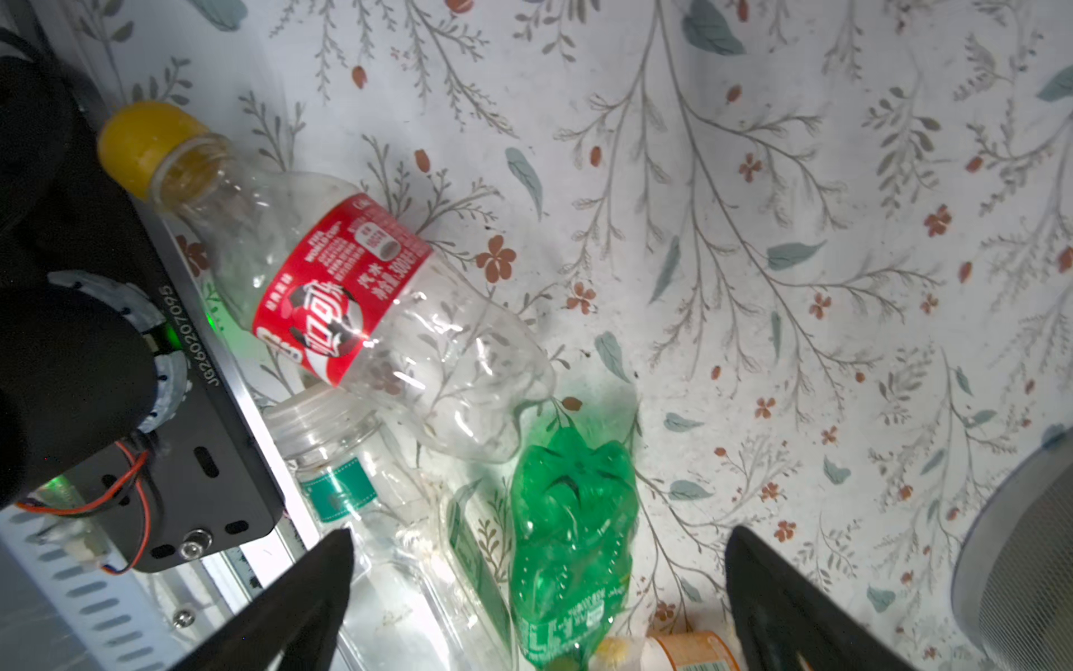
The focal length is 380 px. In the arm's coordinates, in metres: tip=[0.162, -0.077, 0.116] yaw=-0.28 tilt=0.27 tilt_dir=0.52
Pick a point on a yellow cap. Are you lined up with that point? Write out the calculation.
Yellow cap: at (151, 127)
Spot straight below the gripper: (498, 381)
Gap right in the picture ≈ -0.105 m
Gap up in the picture ≈ 0.102 m
Picture right, in the arm's axes = (cos(yaw), sin(yaw)) = (cos(-0.28), sin(-0.28)) = (0.961, -0.276)
Picture up, in the arm's axes = (-sin(yaw), cos(yaw)) = (0.276, 0.961)
Move = gap right × picture right + gap up × picture up = -0.105 × (0.961, -0.276) + 0.102 × (0.276, 0.961) = (-0.073, 0.127) m
New position = tip + move = (0.162, -0.077) + (-0.073, 0.127) = (0.089, 0.050) m
Length of the move = √((-0.073)² + 0.127²) = 0.146 m
Lined up (within 0.02 m)? 0.146 ≥ 0.02, so no
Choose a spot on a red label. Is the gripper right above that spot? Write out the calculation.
Red label: at (352, 264)
Spot straight below the gripper: (498, 381)
Gap right in the picture ≈ -0.048 m
Gap up in the picture ≈ 0.063 m
Picture right, in the arm's axes = (cos(yaw), sin(yaw)) = (cos(-0.28), sin(-0.28)) = (0.961, -0.276)
Picture up, in the arm's axes = (-sin(yaw), cos(yaw)) = (0.276, 0.961)
Move = gap right × picture right + gap up × picture up = -0.048 × (0.961, -0.276) + 0.063 × (0.276, 0.961) = (-0.029, 0.074) m
New position = tip + move = (0.162, -0.077) + (-0.029, 0.074) = (0.133, -0.003) m
Length of the move = √((-0.029)² + 0.074²) = 0.079 m
Lined up (within 0.02 m)? 0.079 ≥ 0.02, so no
